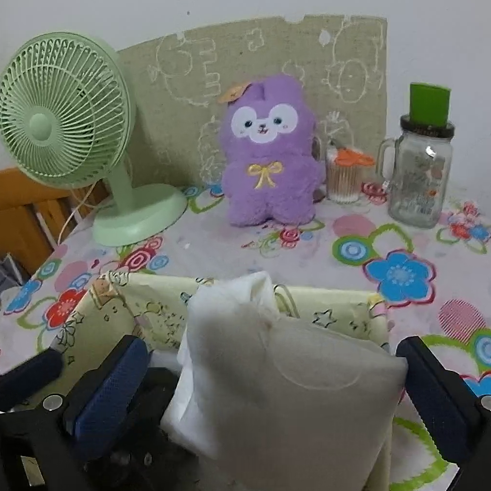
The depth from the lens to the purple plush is 0.366 m.
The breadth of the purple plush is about 0.116 m.
